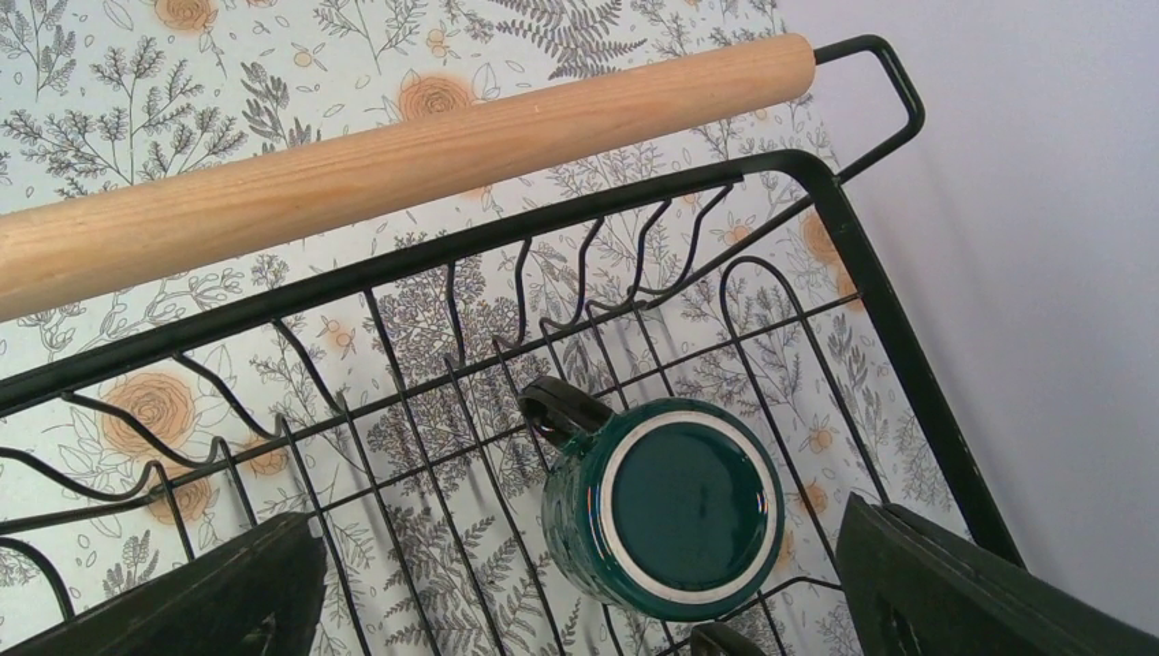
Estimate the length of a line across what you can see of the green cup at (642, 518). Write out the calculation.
Physical size ≈ 7.6 cm
Endpoints: (629, 607), (661, 399)
Size in the image = sqrt((661 - 629)^2 + (607 - 399)^2) = 210 px
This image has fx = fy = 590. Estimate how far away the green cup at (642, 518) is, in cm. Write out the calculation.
Depth = focal length * physical size / size in the image = 590 * 7.6 / 210 = 21.4 cm
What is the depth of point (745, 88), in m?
0.157
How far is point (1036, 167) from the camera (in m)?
0.297
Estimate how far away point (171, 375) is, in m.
0.282
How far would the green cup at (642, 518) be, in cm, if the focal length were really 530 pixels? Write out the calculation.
Depth = focal length * physical size / size in the image = 530 * 7.6 / 210 = 19.2 cm
